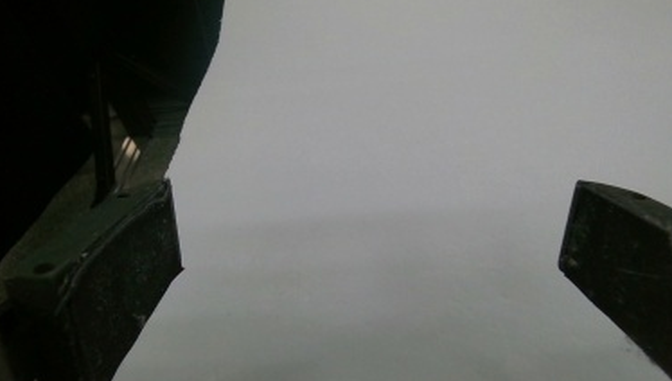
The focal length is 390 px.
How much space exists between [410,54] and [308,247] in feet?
0.516

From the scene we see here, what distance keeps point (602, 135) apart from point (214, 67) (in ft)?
0.749

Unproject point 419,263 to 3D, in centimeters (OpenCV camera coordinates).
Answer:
(3.1, 2.7, 14.4)

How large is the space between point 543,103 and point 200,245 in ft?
0.599

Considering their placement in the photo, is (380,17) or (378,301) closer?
(378,301)

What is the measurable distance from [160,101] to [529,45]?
1231mm

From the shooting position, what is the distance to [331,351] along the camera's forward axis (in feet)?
0.411

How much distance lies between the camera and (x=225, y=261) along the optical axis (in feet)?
0.499

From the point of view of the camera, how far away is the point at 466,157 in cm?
18.1

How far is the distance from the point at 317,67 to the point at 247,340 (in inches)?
6.92

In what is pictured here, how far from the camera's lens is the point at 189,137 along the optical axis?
20.8 cm

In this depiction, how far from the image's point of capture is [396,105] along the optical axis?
0.214 meters

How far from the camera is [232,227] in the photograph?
163 millimetres

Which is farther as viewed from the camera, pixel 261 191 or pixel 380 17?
pixel 380 17

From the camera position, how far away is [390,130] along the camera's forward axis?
0.199m

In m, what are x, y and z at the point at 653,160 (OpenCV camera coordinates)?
(0.137, -0.013, 0.169)

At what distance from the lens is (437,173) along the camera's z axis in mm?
175

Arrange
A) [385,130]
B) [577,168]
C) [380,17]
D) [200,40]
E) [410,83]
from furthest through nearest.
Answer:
[200,40] > [380,17] > [410,83] > [385,130] > [577,168]

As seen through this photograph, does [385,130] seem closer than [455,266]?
No

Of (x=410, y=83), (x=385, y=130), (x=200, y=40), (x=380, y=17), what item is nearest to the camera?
(x=385, y=130)

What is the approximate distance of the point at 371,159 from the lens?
18.5 centimetres

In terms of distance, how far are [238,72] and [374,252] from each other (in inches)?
6.48

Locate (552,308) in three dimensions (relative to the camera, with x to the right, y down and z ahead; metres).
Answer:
(0.071, 0.038, 0.128)
